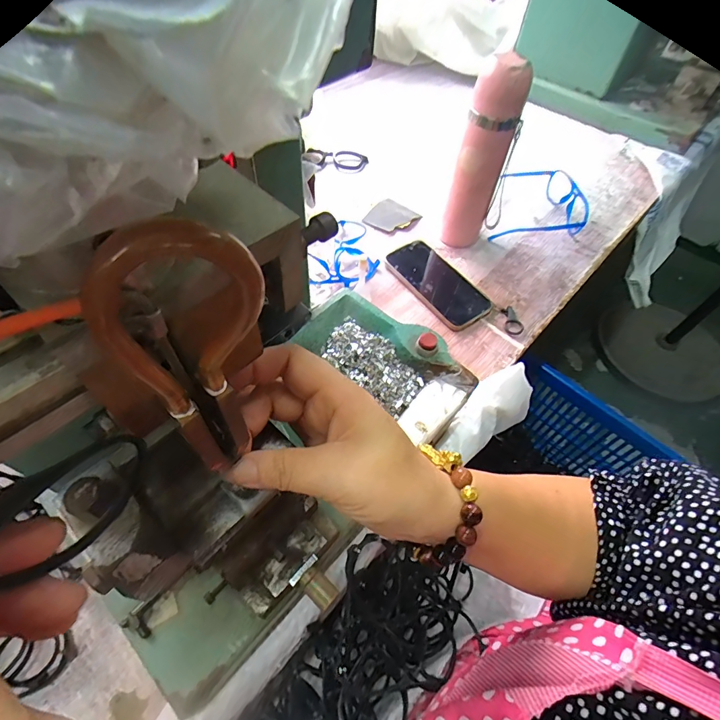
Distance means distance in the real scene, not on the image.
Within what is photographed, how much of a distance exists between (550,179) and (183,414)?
0.74 m

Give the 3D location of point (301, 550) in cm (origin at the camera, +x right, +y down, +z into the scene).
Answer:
(-4.6, 14.9, 31.6)

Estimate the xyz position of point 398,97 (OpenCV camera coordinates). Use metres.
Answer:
(0.105, -0.725, 1.118)

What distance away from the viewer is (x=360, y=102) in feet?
3.83

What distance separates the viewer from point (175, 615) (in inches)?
12.15

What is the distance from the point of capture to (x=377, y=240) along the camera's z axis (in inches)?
24.28

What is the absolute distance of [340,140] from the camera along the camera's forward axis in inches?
50.14

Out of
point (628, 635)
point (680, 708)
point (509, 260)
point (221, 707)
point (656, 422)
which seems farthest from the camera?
point (656, 422)

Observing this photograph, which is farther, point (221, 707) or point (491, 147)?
point (491, 147)

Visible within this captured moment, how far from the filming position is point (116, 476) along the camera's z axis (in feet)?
0.72

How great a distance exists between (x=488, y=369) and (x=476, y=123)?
11.82 inches

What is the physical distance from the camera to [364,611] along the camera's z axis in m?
0.35

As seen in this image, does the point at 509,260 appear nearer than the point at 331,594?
No

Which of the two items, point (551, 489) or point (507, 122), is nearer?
point (551, 489)

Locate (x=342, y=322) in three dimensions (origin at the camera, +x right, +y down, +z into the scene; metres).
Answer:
(-0.019, -0.042, 0.460)

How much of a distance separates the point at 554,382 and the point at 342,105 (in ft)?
3.17

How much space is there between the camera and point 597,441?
0.95 meters

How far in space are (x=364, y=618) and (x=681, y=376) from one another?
4.866ft

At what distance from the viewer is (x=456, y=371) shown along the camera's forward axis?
41.7cm

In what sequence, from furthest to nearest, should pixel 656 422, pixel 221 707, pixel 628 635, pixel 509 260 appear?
pixel 656 422 > pixel 509 260 > pixel 221 707 > pixel 628 635

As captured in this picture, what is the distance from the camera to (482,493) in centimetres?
23.5

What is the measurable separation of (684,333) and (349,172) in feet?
4.34

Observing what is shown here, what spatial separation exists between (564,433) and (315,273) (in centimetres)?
77.5
